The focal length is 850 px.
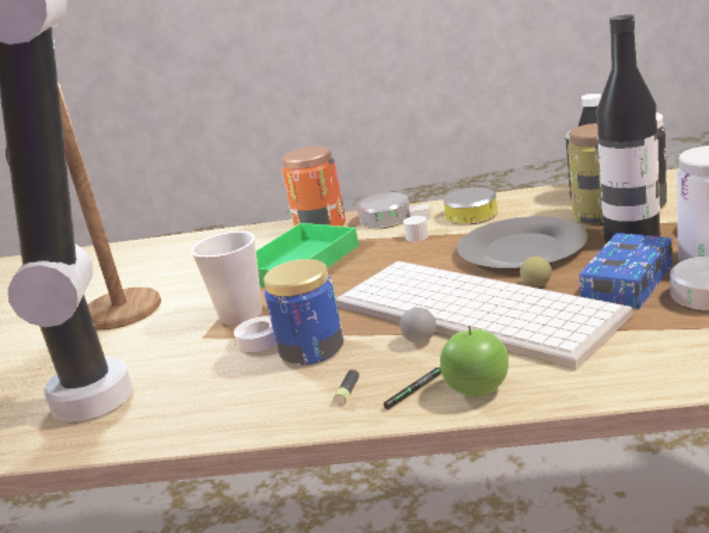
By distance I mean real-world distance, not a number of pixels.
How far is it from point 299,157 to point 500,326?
0.525 m

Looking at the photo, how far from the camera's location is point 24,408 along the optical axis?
3.353ft

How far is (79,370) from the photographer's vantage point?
3.157 ft

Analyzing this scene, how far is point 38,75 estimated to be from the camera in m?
0.843

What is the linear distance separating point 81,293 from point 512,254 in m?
0.571

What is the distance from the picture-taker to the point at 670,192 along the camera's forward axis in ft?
4.248

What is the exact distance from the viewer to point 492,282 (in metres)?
1.073

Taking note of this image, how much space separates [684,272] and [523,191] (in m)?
0.479

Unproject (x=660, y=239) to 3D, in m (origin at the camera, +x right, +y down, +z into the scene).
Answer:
(0.388, -0.035, 1.054)

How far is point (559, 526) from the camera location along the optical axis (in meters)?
1.746

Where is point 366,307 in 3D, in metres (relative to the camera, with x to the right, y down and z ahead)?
(0.016, 0.053, 1.082)

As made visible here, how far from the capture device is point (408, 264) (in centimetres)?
117.3

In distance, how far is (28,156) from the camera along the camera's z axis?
0.867 metres

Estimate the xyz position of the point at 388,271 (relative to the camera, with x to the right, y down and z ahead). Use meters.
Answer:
(0.048, 0.007, 1.162)

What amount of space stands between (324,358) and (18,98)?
426 millimetres

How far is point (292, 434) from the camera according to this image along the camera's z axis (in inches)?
34.25
